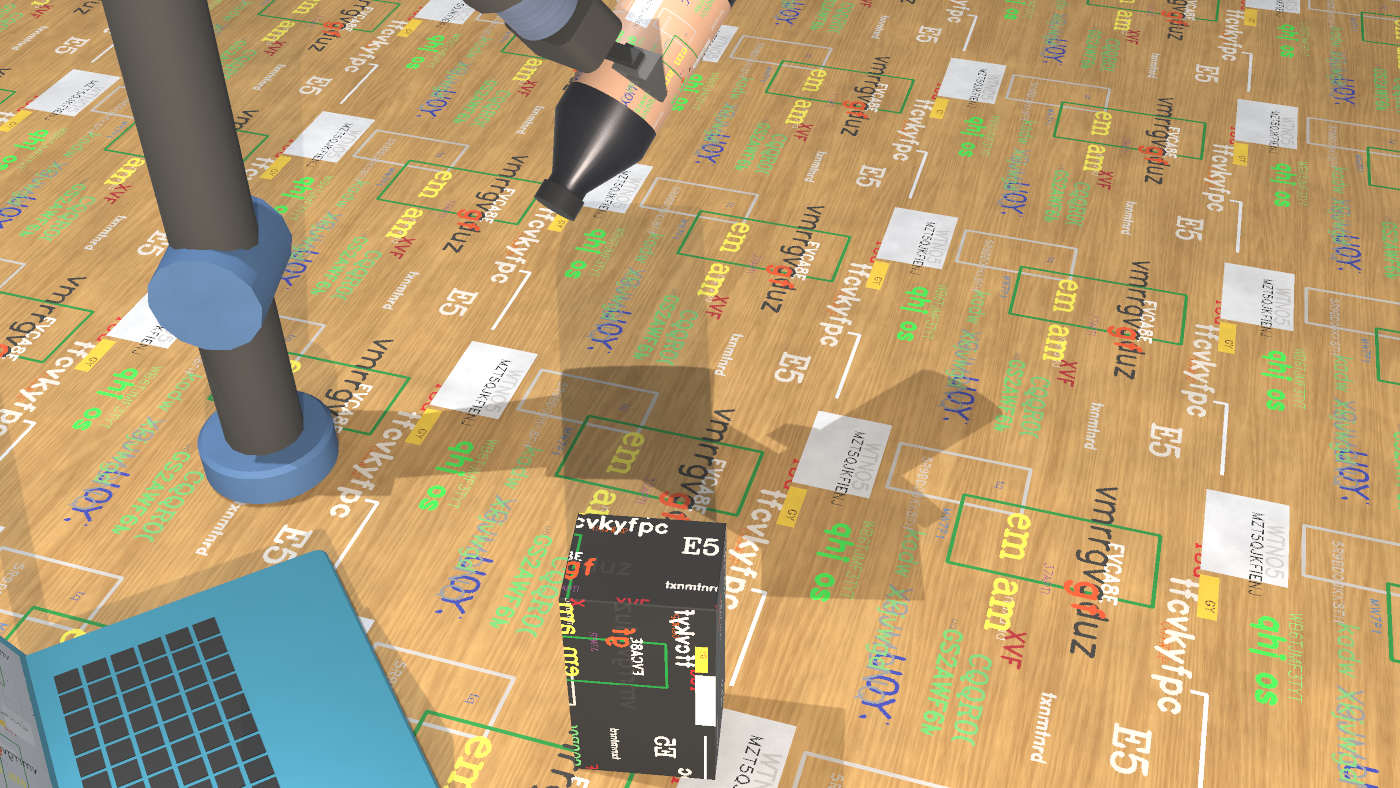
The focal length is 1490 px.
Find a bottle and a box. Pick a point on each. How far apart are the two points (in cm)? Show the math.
Bottle: pixel (619, 109), depth ≈ 93.3 cm
Box: pixel (645, 644), depth ≈ 88.8 cm
Gap across the image ≈ 32.8 cm
Depth gap = 93.3 - 88.8 = 4.5 cm
Total distance = √(gap across the image² + depth gap²) = √(32.8² + 4.5²) = 33.1 cm
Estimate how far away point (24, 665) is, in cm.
102.6
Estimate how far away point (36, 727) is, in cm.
98.1
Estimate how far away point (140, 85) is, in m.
0.945
